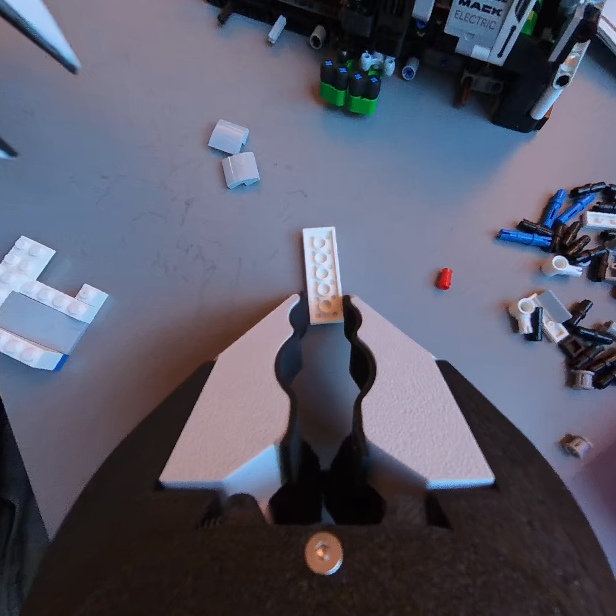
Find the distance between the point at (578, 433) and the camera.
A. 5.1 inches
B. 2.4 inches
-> A
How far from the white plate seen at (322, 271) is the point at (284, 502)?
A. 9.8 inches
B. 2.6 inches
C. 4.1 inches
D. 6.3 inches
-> C
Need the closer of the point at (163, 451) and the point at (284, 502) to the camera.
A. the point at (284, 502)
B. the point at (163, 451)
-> B
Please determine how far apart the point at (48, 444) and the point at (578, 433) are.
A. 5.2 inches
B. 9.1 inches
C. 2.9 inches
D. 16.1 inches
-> B
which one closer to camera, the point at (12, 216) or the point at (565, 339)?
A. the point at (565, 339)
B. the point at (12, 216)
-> A
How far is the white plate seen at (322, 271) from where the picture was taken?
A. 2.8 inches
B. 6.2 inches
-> B
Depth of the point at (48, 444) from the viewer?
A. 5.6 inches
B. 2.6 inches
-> A
